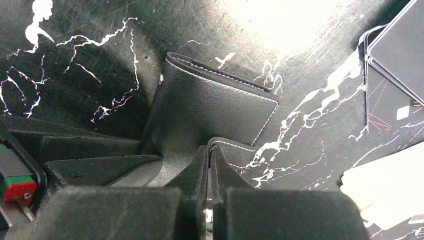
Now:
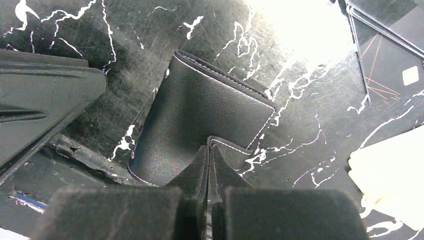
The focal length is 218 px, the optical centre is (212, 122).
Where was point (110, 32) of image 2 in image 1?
[136, 61]
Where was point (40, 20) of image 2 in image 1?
[55, 44]
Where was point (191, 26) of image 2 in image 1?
[222, 61]
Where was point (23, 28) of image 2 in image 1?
[33, 51]
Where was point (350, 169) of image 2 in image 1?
[341, 184]
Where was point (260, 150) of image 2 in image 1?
[269, 170]
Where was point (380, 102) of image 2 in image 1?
[375, 132]
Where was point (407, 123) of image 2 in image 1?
[392, 148]
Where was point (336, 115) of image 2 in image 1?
[338, 142]
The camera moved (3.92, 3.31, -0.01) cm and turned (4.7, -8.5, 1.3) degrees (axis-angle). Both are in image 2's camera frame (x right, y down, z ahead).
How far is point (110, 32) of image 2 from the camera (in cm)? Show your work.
In image 1: (136, 61)
Lens distortion: small
Without the rotation = (136, 61) rotated by (-4.7, 8.5, -1.3) degrees = (171, 83)
Parallax in x = 171 - 110 = 61 px
Pixels from centre = 171 - 212 = -41 px
Depth = (focal length * move right - pixels from centre * move ahead) / parallax = (218 * 3.92 - (-41) * (-0.01)) / 61 = (854.56 - 0.41) / 61 = 854.15 / 61 = 14.0 cm
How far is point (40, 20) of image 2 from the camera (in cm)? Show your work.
In image 1: (55, 44)
Lens distortion: small
Without the rotation = (55, 44) rotated by (-4.7, 8.5, -1.3) degrees = (101, 72)
Parallax in x = 101 - 40 = 61 px
Pixels from centre = 101 - 212 = -111 px
Depth = (focal length * move right - pixels from centre * move ahead) / parallax = (218 * 3.92 - (-111) * (-0.01)) / 61 = (854.56 - 1.11) / 61 = 853.45 / 61 = 14.0 cm
